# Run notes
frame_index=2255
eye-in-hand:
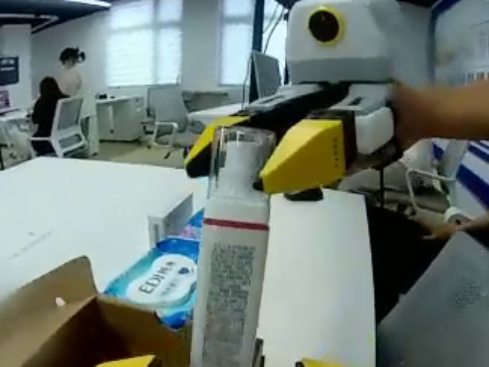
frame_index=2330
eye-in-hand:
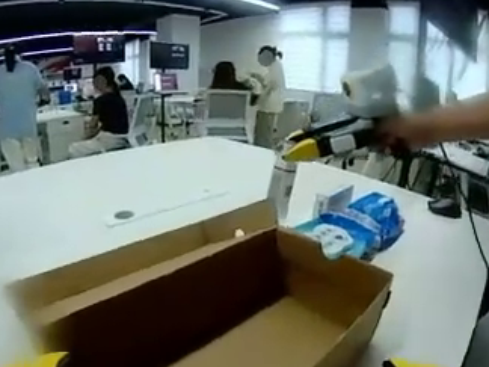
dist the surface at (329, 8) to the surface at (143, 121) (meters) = 3.640
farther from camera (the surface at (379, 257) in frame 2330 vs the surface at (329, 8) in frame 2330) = surface at (329, 8) in frame 2330
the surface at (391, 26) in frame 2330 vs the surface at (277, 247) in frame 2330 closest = surface at (277, 247) in frame 2330
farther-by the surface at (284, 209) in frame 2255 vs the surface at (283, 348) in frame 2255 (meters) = 0.361
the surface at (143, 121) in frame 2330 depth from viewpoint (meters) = 2.836
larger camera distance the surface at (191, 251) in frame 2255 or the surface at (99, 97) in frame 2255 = surface at (99, 97) in frame 2255
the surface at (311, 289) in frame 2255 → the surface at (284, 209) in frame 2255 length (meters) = 0.273
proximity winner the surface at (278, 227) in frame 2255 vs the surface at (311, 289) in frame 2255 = surface at (311, 289) in frame 2255
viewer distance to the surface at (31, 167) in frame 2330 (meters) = 2.378
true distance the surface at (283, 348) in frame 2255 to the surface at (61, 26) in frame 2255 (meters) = 6.331
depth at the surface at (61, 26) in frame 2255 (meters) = 4.645
